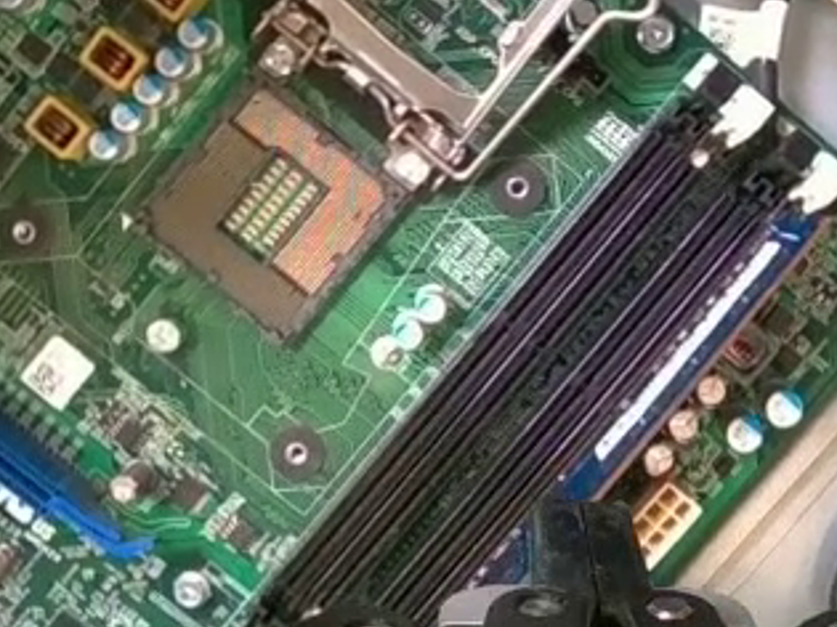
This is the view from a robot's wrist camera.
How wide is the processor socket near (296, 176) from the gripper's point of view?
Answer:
4.0 cm.
